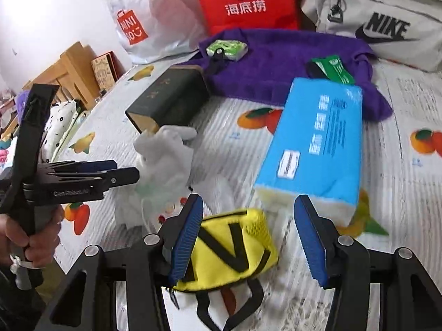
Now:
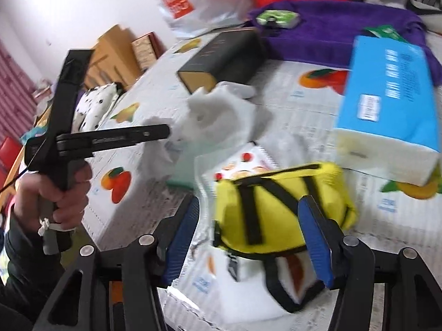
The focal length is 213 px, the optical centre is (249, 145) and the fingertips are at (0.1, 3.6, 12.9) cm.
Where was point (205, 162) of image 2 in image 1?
[150, 205]
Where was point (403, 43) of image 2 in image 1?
[341, 86]
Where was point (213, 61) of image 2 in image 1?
[157, 104]
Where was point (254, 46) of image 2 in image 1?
[196, 87]
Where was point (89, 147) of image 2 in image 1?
[52, 198]
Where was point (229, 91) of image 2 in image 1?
[170, 136]
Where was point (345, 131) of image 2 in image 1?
[263, 188]
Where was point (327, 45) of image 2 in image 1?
[265, 86]
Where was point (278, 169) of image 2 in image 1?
[210, 215]
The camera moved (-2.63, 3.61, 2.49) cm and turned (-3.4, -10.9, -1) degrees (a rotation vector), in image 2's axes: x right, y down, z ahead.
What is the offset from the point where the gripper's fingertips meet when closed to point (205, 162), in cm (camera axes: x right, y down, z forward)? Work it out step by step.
In image 1: (150, 205)
Lens distortion: too large to triangulate
Depth by eye ≈ 21.5 cm
Right of the camera = (x - centre x) · depth / focal length = (205 - 249) · 21.5 / 213 = -4.4 cm
Down from the camera = (y - centre y) · depth / focal length = (162 - 145) · 21.5 / 213 = 1.7 cm
From the fingertips = (right, down, depth) - fingertips = (-4.4, 1.7, 21.5) - (0.1, 3.6, 12.9) = (-4.5, -1.9, 8.6) cm
Would closing now pinch that exact spot? no
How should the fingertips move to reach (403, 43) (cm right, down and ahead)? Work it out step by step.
In image 1: (341, 86)
Lens distortion: too large to triangulate
Depth by eye ≈ 17.1 cm
Right of the camera ≈ 17.4 cm
Down from the camera ≈ -11.4 cm
From the fingertips = (right, down, depth) - fingertips = (17.4, -11.4, 17.1) - (0.1, 3.6, 12.9) = (17.3, -15.0, 4.2) cm
Would closing now pinch that exact spot? no
